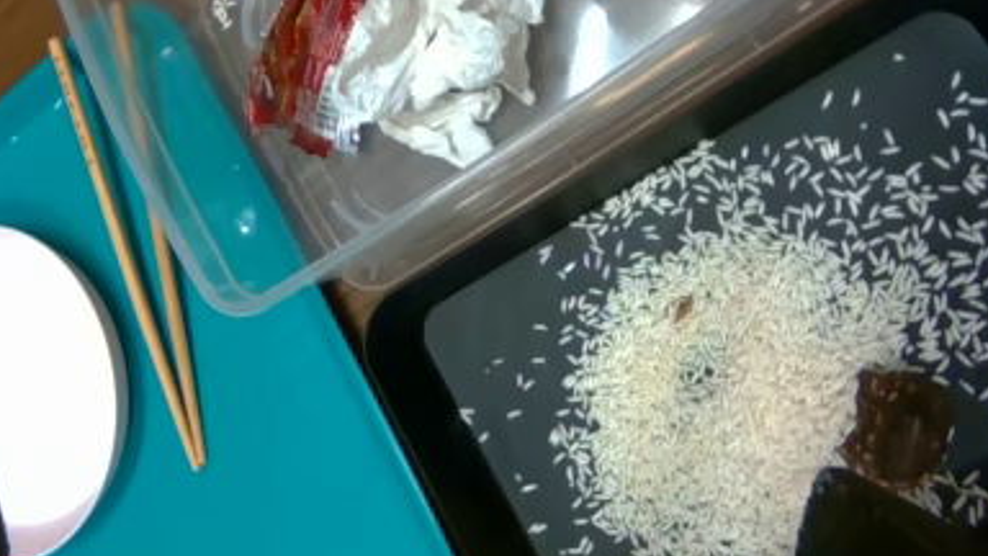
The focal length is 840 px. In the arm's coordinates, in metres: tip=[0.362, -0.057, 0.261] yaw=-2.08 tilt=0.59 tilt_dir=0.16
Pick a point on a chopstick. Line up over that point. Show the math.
Chopstick: at (114, 225)
Going straight down, the gripper lands at: (649, 305)
Offset right in the picture ~ -0.269 m
Offset up in the picture ~ 0.031 m
Picture right, in the arm's axes = (cos(yaw), sin(yaw)) = (cos(-2.08), sin(-2.08)) = (-0.487, -0.873)
Picture up, in the arm's axes = (-sin(yaw), cos(yaw)) = (0.873, -0.487)
Move = offset right * picture right + offset up * picture up = -0.269 * (-0.487, -0.873) + 0.031 * (0.873, -0.487) = (0.158, 0.220) m
Target = tip + move = (0.362, -0.057) + (0.158, 0.220) = (0.520, 0.163) m
Length of the move = sqrt(0.158**2 + 0.220**2) = 0.271 m
Lined up before moving (within 0.02 m)? 0.271 >= 0.02, so no
